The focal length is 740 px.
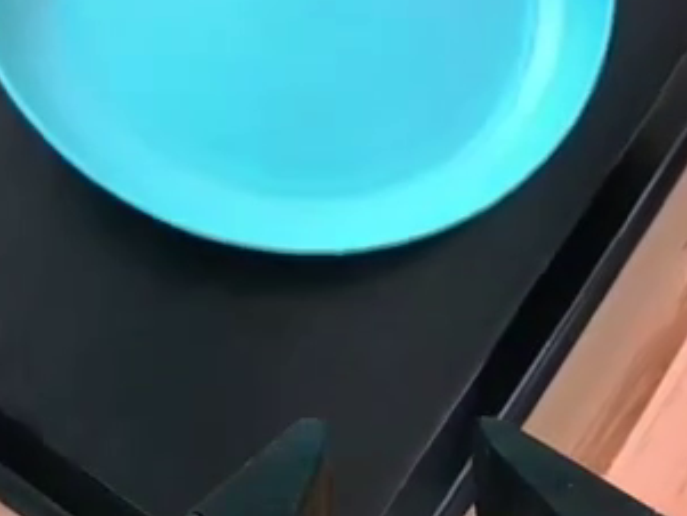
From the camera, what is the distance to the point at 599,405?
310 millimetres

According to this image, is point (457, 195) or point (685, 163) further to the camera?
point (685, 163)

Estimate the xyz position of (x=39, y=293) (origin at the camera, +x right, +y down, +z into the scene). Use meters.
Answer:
(-0.115, 0.014, 0.278)

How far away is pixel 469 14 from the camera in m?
0.329

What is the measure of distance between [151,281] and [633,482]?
0.215 meters

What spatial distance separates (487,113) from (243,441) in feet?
0.553

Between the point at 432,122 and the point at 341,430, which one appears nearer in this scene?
the point at 341,430

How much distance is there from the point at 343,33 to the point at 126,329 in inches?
5.93

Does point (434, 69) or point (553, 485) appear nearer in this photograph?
point (553, 485)

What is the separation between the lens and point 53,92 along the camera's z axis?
0.270m

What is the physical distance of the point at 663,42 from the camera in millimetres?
353

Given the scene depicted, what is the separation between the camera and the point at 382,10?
0.323 m

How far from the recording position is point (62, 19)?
0.289m

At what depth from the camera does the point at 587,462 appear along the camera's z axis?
0.304 m

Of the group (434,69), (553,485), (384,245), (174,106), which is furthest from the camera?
(434,69)

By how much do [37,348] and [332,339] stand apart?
0.366 ft

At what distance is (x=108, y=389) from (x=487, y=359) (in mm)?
150

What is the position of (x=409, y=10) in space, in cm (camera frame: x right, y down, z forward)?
(2.8, -10.5, 32.5)

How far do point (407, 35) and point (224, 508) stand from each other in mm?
278

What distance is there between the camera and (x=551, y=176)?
12.88 inches

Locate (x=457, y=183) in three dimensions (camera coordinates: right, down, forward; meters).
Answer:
(0.044, -0.028, 0.292)

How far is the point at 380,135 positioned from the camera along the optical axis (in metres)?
0.308

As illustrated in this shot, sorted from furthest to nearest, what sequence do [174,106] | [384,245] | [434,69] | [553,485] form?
[434,69] > [174,106] > [384,245] > [553,485]
